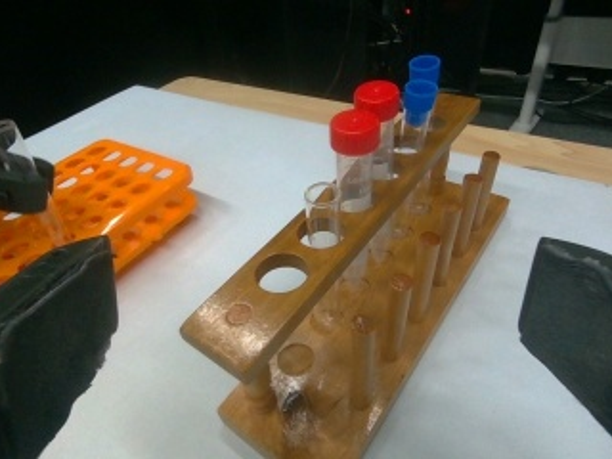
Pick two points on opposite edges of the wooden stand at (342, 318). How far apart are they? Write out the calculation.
Actual size ≈ 20.9 cm
Opposite edges: (232, 429), (496, 165)
Apparent size = √((496 - 232)² + (429 - 165)²) = 373 px
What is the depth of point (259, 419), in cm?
20.0
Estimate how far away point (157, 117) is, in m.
0.53
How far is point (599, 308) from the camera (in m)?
0.07
